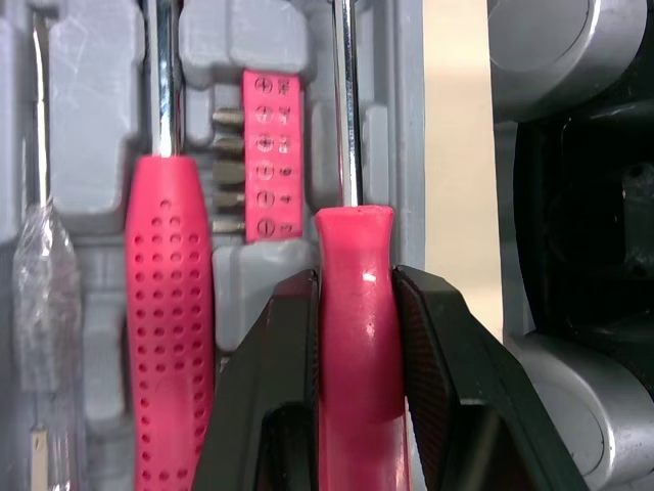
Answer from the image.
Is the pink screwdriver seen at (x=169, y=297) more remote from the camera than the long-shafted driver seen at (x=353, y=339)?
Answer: yes
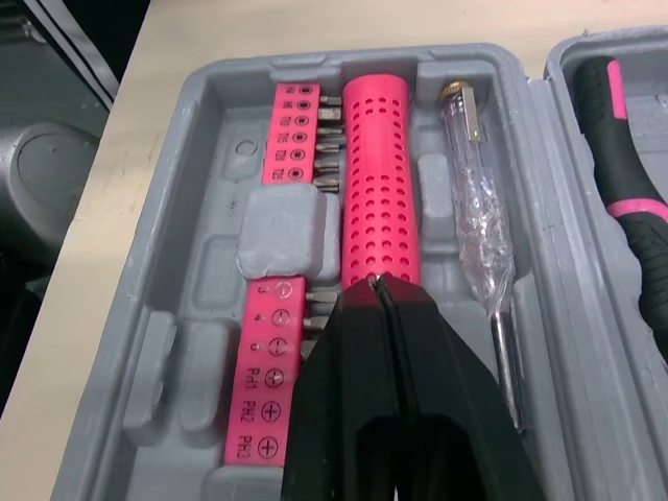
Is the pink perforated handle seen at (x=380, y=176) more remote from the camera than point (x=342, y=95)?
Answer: no
